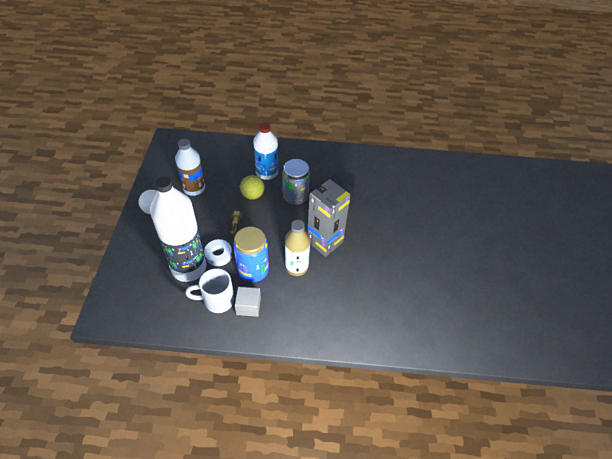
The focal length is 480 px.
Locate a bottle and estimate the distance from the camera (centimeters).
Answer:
[265, 152], 131.5 centimeters

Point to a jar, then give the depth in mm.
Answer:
(296, 181), 1265 mm

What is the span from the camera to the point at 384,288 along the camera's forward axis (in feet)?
3.893

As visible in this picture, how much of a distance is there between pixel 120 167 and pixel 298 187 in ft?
4.887

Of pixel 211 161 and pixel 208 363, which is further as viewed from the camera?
pixel 208 363

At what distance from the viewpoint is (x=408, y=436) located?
1682 millimetres

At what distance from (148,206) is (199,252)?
0.776ft

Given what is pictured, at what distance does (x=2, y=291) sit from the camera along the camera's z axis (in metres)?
1.983

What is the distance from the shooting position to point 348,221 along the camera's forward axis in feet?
4.308

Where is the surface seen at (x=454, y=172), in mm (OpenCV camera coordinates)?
(445, -171, 1440)

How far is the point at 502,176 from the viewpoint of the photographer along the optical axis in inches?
56.54

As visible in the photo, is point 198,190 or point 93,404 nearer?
point 198,190

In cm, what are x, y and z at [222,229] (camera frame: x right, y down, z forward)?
(-22.3, -0.1, 128.5)

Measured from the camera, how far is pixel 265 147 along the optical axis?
130.3cm

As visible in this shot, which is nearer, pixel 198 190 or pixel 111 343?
pixel 111 343

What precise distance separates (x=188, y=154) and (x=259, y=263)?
362mm

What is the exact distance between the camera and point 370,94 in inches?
112.49

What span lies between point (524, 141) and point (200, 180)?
2024 mm

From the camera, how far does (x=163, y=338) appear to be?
1090mm
